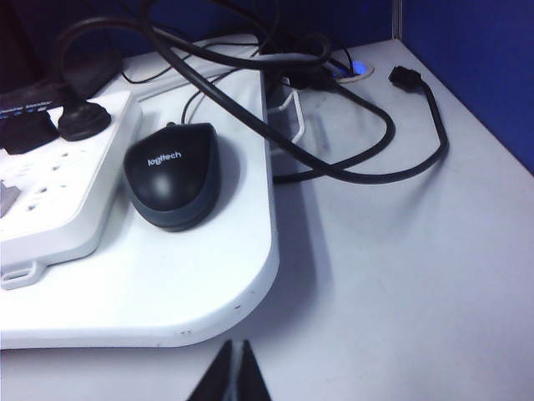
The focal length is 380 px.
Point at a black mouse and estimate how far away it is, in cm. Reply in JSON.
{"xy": [171, 167], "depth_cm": 21.9}
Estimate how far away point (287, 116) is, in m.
0.408
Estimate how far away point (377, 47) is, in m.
0.560
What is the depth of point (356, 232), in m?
0.279
